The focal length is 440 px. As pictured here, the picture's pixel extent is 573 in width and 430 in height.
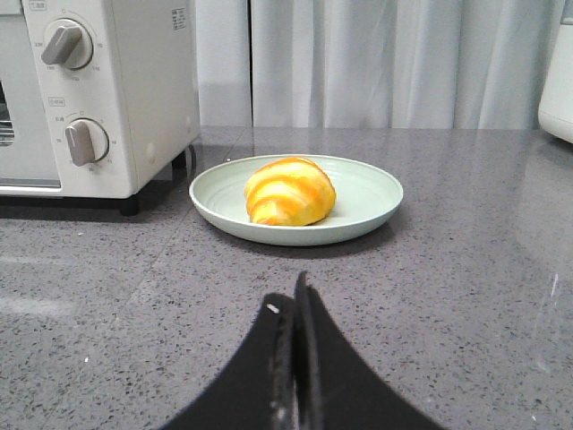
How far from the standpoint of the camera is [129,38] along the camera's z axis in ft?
1.184

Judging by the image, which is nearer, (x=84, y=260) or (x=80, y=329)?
(x=80, y=329)

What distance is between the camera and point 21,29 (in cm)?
33.0

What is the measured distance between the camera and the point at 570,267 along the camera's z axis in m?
0.327

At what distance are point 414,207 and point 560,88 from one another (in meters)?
0.329

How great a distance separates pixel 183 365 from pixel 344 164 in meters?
0.303

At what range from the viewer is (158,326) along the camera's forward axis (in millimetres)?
264

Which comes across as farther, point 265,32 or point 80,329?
point 265,32

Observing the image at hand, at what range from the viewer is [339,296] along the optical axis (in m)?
0.291

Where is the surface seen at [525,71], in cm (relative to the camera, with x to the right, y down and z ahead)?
(37.5, -20.6, 68.9)

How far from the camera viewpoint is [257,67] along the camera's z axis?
71.2cm

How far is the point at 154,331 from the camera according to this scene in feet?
0.855

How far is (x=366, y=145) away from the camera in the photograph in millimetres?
650

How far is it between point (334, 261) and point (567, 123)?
43.7 centimetres

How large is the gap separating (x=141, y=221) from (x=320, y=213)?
0.162 m

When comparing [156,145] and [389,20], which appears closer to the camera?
[156,145]

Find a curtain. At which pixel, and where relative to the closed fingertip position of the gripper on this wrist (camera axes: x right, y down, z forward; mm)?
[376,63], offset (145, -257, 588)

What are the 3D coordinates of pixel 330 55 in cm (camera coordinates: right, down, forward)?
(7.4, -23.4, 69.6)
